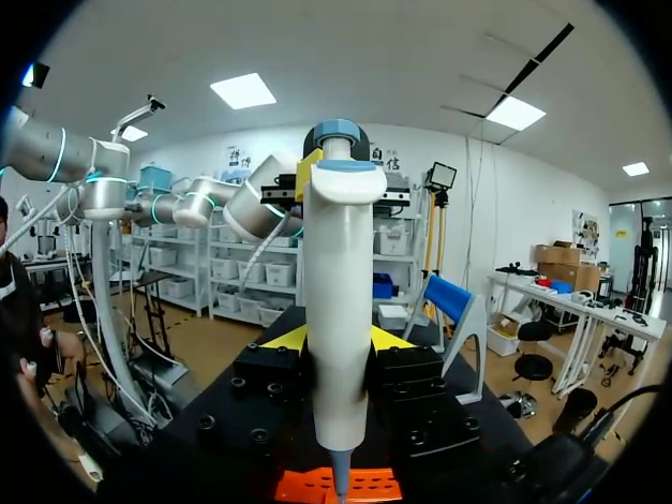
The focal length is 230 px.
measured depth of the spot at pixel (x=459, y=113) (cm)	198
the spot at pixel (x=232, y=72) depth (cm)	149
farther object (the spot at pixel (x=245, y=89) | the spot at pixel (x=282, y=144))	spot at pixel (x=282, y=144)
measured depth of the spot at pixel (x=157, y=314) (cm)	134
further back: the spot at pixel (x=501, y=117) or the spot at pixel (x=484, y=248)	spot at pixel (x=484, y=248)
